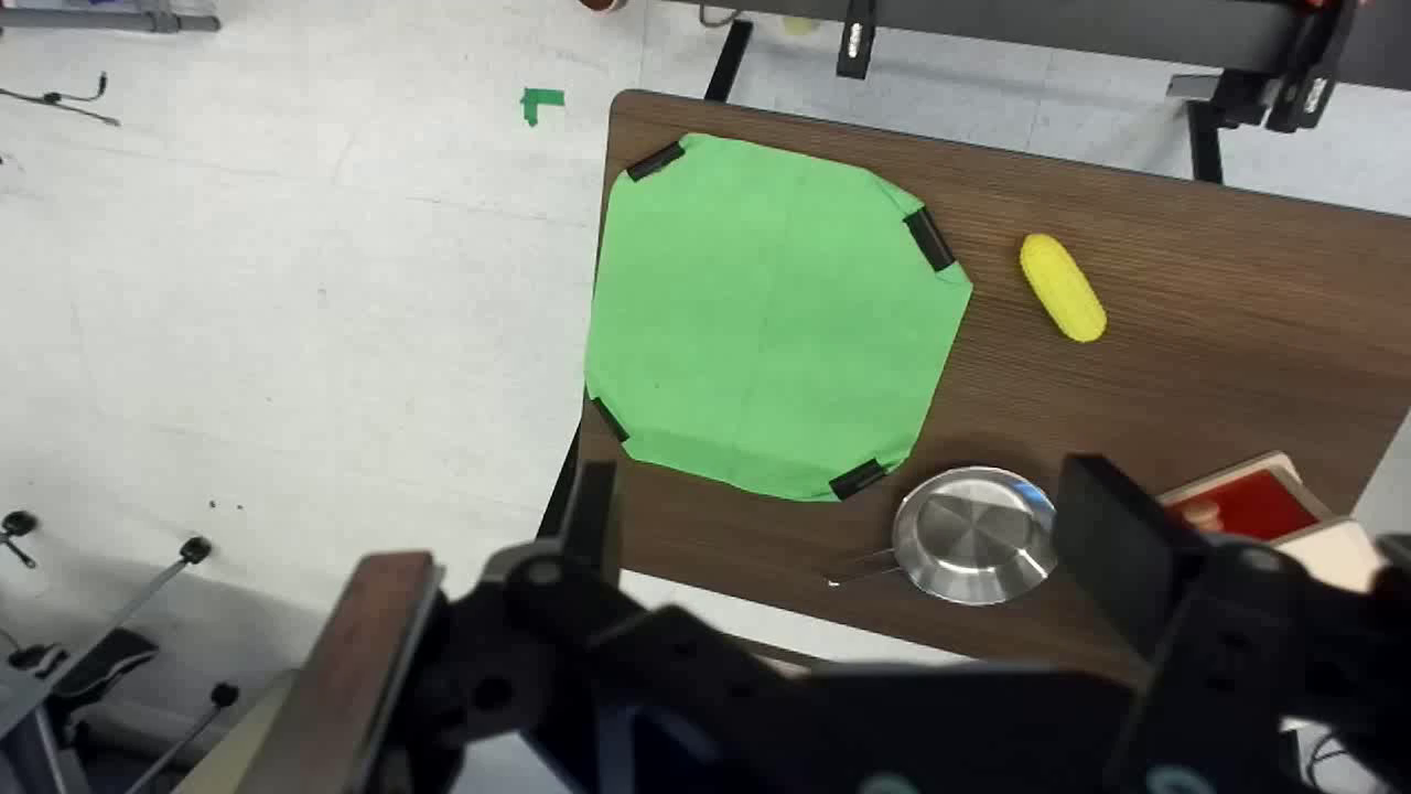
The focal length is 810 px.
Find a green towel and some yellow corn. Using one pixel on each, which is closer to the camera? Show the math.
Green towel: at (772, 321), depth ≈ 66.2 cm
Yellow corn: at (1062, 287), depth ≈ 57.4 cm
Comparison: 57.4 < 66.2
Closer: yellow corn
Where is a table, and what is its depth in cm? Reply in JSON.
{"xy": [1245, 353], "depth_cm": 59.2}
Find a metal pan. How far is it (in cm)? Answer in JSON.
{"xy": [975, 534], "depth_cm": 68.4}
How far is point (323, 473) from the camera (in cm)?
177.2
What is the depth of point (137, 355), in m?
1.758
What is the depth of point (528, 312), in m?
1.502
